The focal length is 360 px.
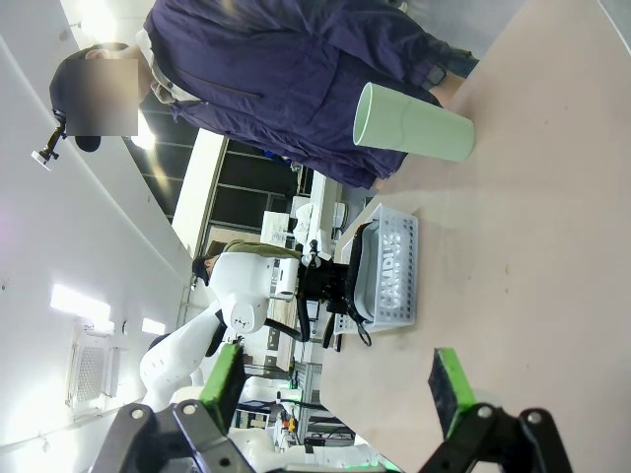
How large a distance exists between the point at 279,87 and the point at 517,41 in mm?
424

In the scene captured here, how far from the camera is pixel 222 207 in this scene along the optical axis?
17.001 ft

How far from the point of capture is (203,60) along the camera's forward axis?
0.596m

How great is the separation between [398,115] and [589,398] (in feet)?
1.179

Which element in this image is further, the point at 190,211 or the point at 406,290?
the point at 190,211

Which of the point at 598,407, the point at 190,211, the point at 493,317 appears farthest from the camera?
the point at 190,211

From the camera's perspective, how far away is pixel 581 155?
0.817ft

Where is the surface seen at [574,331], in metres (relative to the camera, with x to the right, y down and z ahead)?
(0.226, 0.072, 0.243)

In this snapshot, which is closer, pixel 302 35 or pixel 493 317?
pixel 493 317

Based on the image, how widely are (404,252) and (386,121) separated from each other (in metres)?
0.236

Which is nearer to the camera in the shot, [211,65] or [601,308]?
[601,308]

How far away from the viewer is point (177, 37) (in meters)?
0.570

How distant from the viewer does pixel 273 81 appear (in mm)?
616

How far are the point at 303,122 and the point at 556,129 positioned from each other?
482 millimetres

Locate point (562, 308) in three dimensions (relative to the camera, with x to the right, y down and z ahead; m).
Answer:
(0.228, 0.055, 0.266)

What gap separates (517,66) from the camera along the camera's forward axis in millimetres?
344

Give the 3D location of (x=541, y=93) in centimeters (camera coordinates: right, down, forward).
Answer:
(24.5, -16.4, 30.0)

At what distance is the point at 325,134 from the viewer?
69.0 centimetres

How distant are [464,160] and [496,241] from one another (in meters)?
0.150

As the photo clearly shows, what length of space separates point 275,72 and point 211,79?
0.419 feet

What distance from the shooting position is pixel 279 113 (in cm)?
66.1

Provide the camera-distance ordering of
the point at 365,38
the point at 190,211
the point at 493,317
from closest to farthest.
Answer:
the point at 493,317, the point at 365,38, the point at 190,211

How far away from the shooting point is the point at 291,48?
1.885ft
